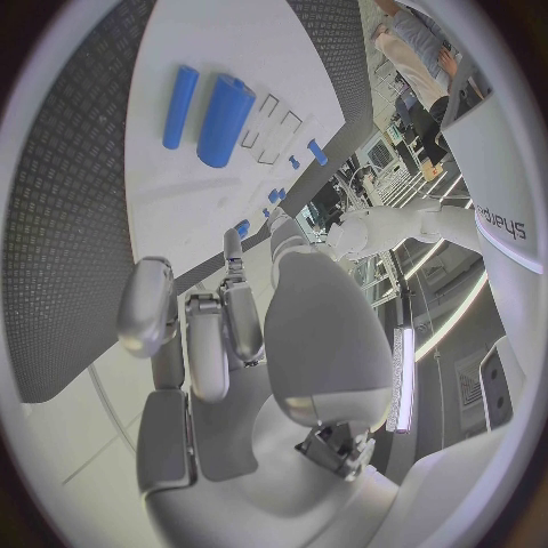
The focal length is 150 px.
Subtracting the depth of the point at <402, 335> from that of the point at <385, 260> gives 51 cm.
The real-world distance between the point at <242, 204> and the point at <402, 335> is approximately 75 cm.
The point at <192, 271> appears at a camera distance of 36 cm.
